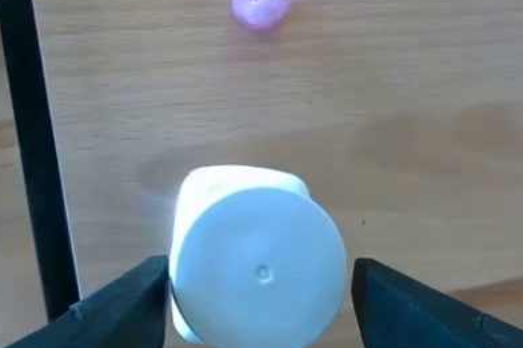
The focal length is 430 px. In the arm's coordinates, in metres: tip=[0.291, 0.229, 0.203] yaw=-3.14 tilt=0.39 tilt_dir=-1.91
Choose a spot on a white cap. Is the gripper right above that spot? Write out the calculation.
White cap: pixel (258, 248)
Going straight down, the gripper lands at: (269, 279)
Gap right in the image: about -0.006 m
Gap up in the image: about 0.009 m
Image right, in the arm's axes = (cos(yaw), sin(yaw)) = (cos(-3.14), sin(-3.14)) = (-1.000, -0.002)
Image up, in the arm's axes = (-sin(yaw), cos(yaw)) = (0.002, -1.000)
Move = gap right * image right + gap up * image up = -0.006 * (-1.000, -0.002) + 0.009 * (0.002, -1.000) = (0.006, -0.009) m
New position = tip + move = (0.291, 0.229) + (0.006, -0.009) = (0.297, 0.220) m
Distance to move = sqrt(0.006^2 + (-0.009)^2) = 0.011 m
Lined up (within 0.02 m)? 0.011 < 0.02, so yes
